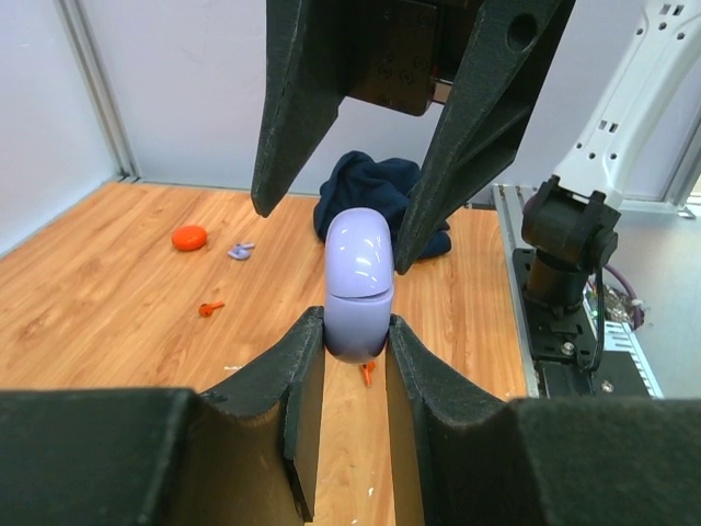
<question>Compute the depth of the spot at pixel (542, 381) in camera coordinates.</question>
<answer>43.0 centimetres</answer>
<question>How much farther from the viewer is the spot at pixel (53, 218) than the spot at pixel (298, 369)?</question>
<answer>61.0 centimetres</answer>
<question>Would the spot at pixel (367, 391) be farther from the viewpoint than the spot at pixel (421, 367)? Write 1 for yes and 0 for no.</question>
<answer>1</answer>
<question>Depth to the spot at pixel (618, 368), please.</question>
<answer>43.5 centimetres</answer>
